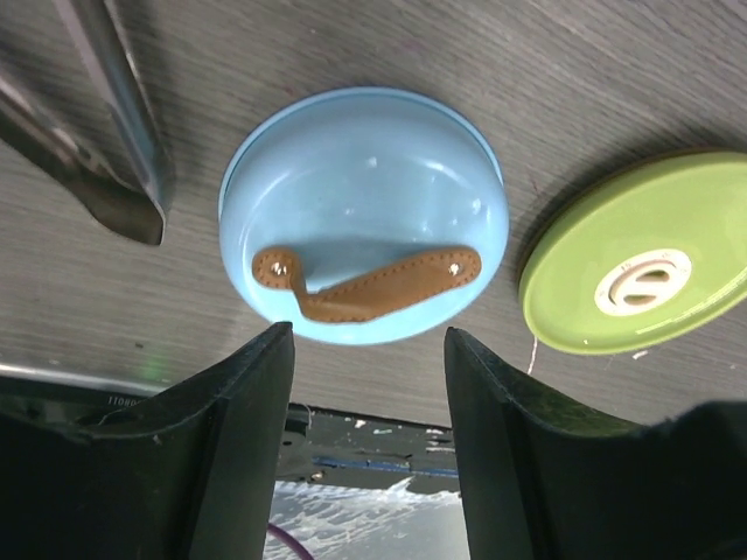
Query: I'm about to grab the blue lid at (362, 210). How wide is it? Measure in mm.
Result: 101 millimeters.
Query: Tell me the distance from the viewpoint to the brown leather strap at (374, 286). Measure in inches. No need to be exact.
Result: 6 inches.
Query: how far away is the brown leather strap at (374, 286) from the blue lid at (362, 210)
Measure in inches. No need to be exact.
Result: 1 inch.
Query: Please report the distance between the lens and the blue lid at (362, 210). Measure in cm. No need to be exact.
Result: 15 centimeters.
